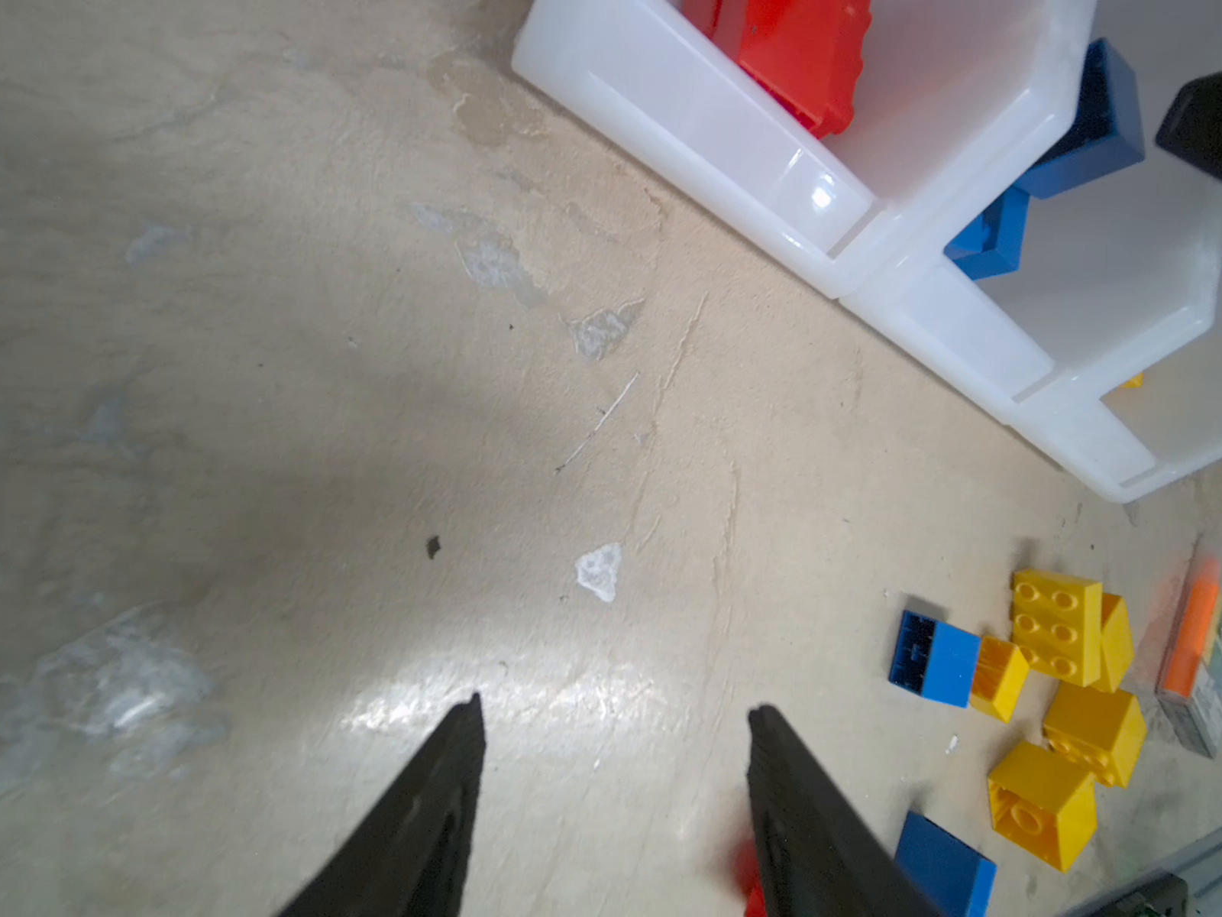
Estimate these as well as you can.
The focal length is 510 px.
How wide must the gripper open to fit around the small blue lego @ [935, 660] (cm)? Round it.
Probably around 4 cm.
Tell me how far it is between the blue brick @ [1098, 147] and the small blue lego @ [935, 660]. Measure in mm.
Straight line: 189 mm.
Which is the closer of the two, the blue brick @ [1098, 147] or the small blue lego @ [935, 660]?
I'd say the blue brick.
